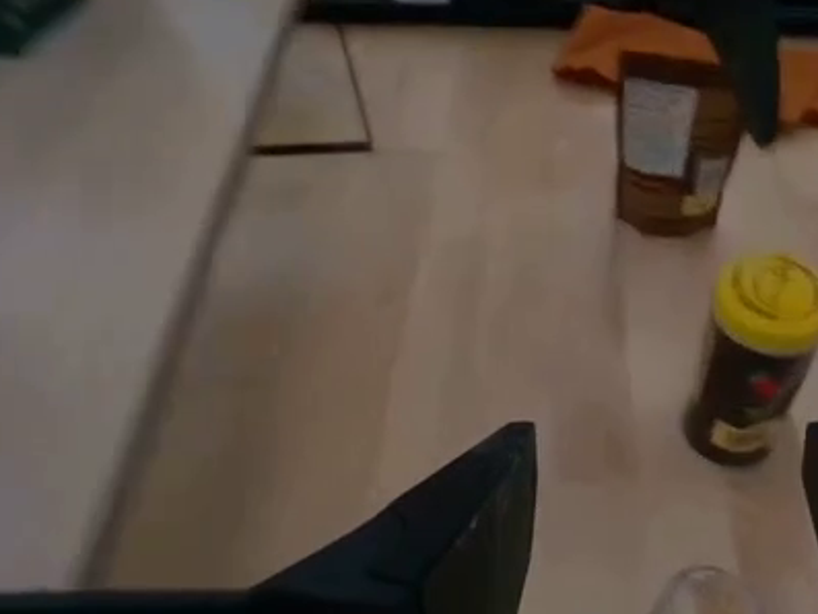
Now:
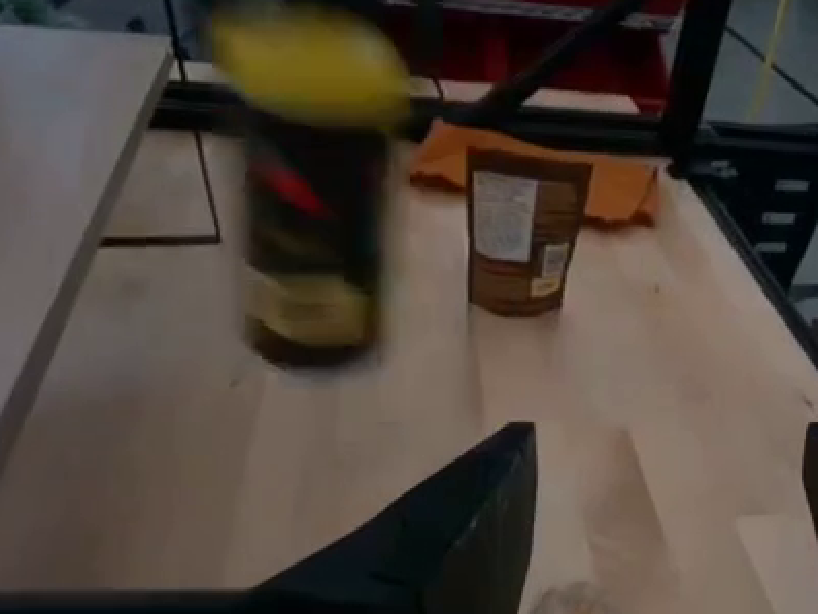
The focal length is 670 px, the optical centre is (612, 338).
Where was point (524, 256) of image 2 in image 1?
[677, 171]
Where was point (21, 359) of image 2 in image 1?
[159, 323]
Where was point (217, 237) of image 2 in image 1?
[369, 145]
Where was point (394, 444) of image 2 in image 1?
[532, 376]
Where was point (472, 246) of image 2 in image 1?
[621, 154]
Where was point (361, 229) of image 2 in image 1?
moved
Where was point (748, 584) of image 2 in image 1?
out of view
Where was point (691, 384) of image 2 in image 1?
out of view
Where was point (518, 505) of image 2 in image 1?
on the gripper
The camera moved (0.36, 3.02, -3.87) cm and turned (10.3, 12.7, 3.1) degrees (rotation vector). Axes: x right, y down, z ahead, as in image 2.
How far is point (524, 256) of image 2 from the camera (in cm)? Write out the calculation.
In image 1: (677, 171)
Lens distortion: small
With the camera's turn undone = (677, 171) rotated by (-10.3, -12.7, -3.1) degrees = (522, 296)
Shift in y = 296 − 256 = 40 px
Pixels from centre = 296 − 338 = -42 px
Depth = (focal length × move down − pixels from centre × move ahead) ÷ shift = (670 × 3.02 − (-42) × (-3.87)) ÷ 40 = (2023.4 − 162.54) ÷ 40 = 1860.86 ÷ 40 = 46.5 cm
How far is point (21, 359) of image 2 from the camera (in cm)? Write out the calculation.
In image 1: (159, 323)
Lens distortion: too large to triangulate
Depth by eye ≈ 19.9 cm
